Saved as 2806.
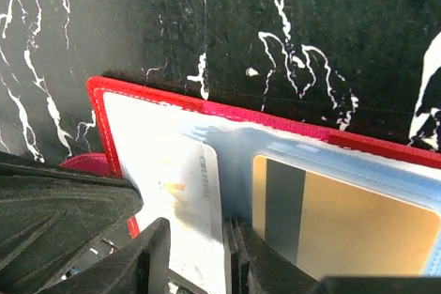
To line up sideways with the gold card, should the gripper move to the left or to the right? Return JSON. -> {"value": "right"}
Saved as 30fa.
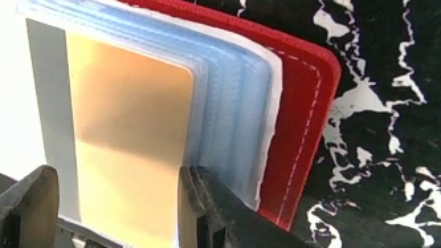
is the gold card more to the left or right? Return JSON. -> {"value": "left"}
